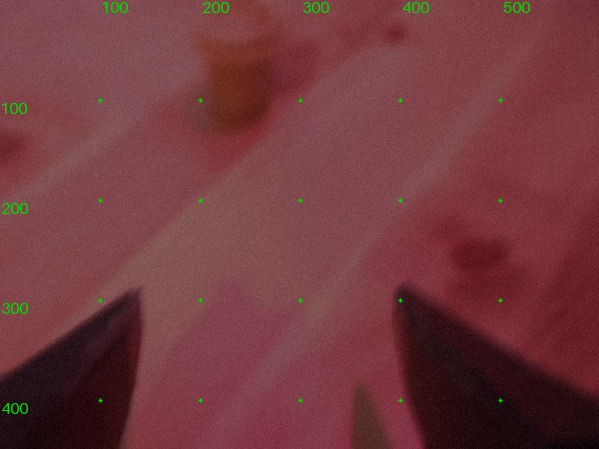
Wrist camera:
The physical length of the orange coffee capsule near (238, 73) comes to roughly 0.037 m.
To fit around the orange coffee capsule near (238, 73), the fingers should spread 0.022 m.
